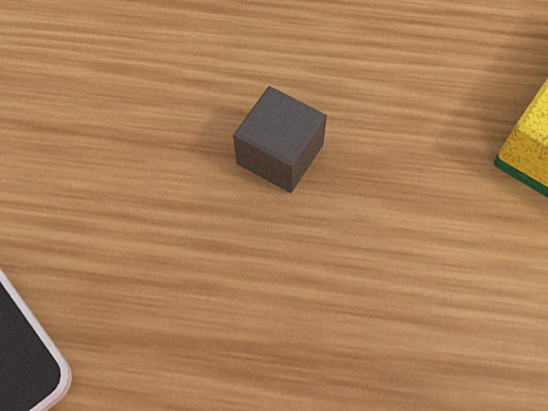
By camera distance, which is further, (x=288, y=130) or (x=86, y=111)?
(x=86, y=111)

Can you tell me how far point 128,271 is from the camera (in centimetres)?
27.0

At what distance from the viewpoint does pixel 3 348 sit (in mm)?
250

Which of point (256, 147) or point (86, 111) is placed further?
point (86, 111)

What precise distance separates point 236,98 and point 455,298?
0.421 ft

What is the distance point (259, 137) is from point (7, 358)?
126 millimetres

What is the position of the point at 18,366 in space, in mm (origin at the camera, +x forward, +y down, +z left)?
(247, 59, 94)

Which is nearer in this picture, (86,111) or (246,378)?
(246,378)

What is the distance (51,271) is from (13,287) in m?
0.015

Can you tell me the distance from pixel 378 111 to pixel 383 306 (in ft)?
0.292

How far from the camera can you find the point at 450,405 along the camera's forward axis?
0.248 metres

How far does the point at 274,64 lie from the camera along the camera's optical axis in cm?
31.0

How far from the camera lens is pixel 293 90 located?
304 millimetres

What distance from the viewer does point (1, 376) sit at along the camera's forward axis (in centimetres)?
24.5

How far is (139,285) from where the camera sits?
0.878 ft

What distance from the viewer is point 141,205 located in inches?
11.09

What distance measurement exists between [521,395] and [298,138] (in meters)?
0.128

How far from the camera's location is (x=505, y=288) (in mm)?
265

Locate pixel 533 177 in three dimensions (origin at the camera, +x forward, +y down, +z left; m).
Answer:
(0.276, -0.011, -0.106)

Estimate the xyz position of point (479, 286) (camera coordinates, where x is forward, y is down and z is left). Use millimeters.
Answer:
(266, 32, -82)

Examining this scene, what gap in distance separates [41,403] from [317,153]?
0.146 m
